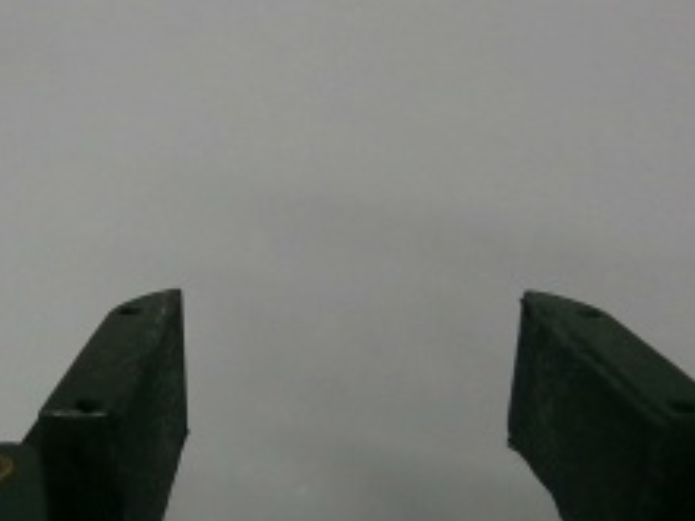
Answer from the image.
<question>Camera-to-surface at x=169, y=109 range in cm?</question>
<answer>18.6</answer>
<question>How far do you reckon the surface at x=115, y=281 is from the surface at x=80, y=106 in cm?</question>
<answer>6.3</answer>
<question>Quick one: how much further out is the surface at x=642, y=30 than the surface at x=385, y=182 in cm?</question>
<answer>5.2</answer>
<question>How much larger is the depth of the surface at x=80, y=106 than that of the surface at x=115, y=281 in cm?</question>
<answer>3.6</answer>
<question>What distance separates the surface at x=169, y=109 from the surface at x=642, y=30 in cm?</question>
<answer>14.8</answer>
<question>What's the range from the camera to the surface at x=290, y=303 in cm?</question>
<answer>14.8</answer>
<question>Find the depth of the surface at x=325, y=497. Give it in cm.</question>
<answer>12.1</answer>
